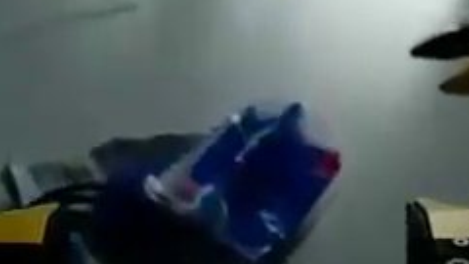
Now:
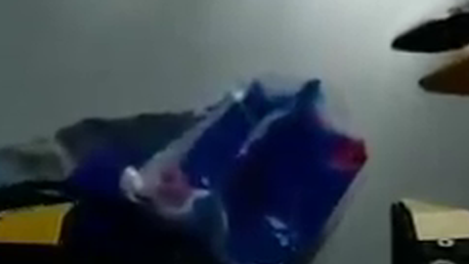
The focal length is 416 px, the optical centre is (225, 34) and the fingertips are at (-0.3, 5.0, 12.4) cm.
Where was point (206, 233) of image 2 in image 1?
[211, 221]
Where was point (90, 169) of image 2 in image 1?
[117, 177]
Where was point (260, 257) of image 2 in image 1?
[254, 240]
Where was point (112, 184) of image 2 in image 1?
[137, 188]
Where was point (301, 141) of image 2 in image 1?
[286, 152]
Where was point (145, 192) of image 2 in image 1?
[164, 193]
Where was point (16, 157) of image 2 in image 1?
[58, 169]
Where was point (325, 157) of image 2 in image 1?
[306, 165]
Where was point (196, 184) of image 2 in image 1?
[202, 185]
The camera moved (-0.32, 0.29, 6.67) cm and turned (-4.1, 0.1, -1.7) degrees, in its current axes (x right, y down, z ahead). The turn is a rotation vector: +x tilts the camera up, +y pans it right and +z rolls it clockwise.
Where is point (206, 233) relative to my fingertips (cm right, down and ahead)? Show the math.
Same point in image 1: (211, 221)
Lens distortion: large, but it has little effect on this depth
Without the rotation = (211, 221) rotated by (4.1, -0.1, 1.7) degrees = (206, 186)
Shift in y = 186 - 233 = -47 px
Pixels from centre = 186 - 34 = 152 px
Depth = (focal length * move down - pixels from centre * move ahead) / shift = (416 * 0.29 - 152 * 6.67) / (-47) = (120.64 - 1013.84) / (-47) = -893.2 / (-47) = 19.0 cm
Right of the camera ~ -0.9 cm
Down from the camera ~ 10.0 cm
From the fingertips = (right, down, depth) - fingertips = (-0.9, 10.0, 19.0) - (-0.3, 5.0, 12.4) = (-0.6, 5.0, 6.6) cm
Between the fingers? no
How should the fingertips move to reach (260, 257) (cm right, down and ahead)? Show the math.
Same point in image 1: (254, 240)
Lens distortion: large, but it has little effect on this depth
Without the rotation = (254, 240) rotated by (4.1, -0.1, 1.7) degrees = (247, 205)
Shift in y = 205 - 257 = -52 px
Pixels from centre = 205 - 34 = 171 px
Depth = (focal length * move down - pixels from centre * move ahead) / shift = (416 * 0.29 - 171 * 6.67) / (-52) = (120.64 - 1140.57) / (-52) = -1019.93 / (-52) = 19.6 cm
Right of the camera ~ 1.8 cm
Down from the camera ~ 11.7 cm
From the fingertips = (right, down, depth) - fingertips = (1.8, 11.7, 19.6) - (-0.3, 5.0, 12.4) = (2.1, 6.7, 7.2) cm
Between the fingers? no
